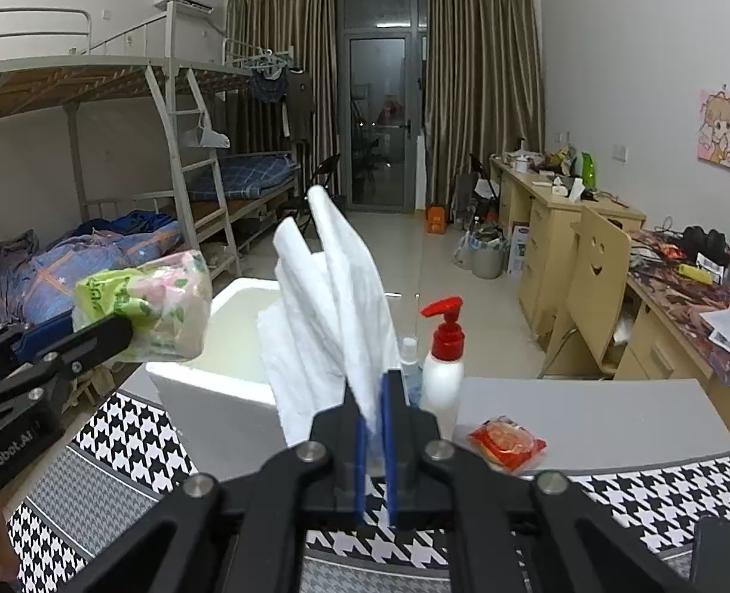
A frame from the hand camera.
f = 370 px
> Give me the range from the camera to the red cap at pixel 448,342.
Maybe 29.8 centimeters.
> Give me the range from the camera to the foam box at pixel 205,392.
Maybe 25.4 centimeters.
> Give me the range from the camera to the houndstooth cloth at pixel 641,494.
Maybe 28.0 centimeters.
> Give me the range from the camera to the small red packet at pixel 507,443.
Maybe 35.9 centimeters.
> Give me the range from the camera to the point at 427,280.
Maybe 247.4 centimeters.
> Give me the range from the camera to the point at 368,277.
Maybe 13.9 centimeters.
